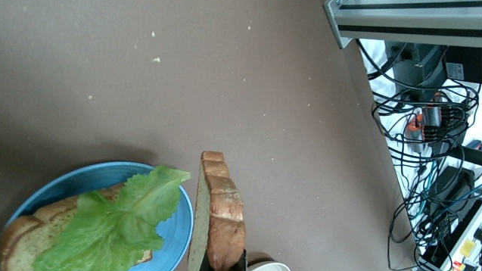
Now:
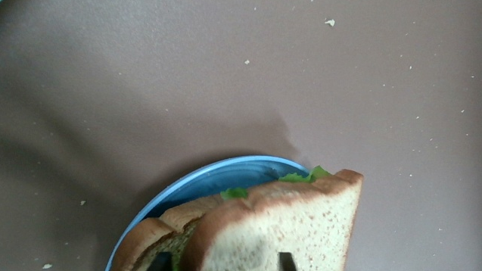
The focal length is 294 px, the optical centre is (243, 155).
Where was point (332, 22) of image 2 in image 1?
[158, 59]
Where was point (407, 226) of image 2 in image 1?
[280, 200]
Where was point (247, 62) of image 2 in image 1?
[90, 97]
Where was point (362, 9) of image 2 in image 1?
[183, 47]
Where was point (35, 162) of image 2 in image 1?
out of view
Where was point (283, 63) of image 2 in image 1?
[122, 94]
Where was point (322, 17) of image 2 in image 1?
[148, 57]
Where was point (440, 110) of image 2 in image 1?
[283, 109]
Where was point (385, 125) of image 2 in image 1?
[232, 126]
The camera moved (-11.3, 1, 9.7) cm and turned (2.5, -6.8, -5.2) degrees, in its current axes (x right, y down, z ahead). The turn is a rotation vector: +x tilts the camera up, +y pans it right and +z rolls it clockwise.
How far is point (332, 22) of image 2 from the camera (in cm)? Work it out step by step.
Same point in image 1: (158, 59)
Lens distortion: small
Without the rotation = (158, 59) rotated by (-2.5, 6.8, 5.2) degrees = (204, 70)
Disparity in x = 204 - 332 = -128 px
Pixels from centre = 204 - 243 = -39 px
Depth = (focal length * move right - pixels from centre * move ahead) / disparity = (294 * (-11.3) - (-39) * 9.7) / (-128) = (-3322.2 - (-378.3)) / (-128) = -2943.9 / (-128) = 23.0 cm
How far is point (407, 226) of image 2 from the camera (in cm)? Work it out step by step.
Same point in image 1: (280, 200)
Lens distortion: small
Without the rotation = (280, 200) rotated by (-2.5, 6.8, 5.2) degrees = (312, 219)
Disparity in x = 312 - 407 = -95 px
Pixels from centre = 312 - 243 = 69 px
Depth = (focal length * move right - pixels from centre * move ahead) / disparity = (294 * (-11.3) - 69 * 9.7) / (-95) = (-3322.2 - 669.3) / (-95) = -3991.5 / (-95) = 42.0 cm
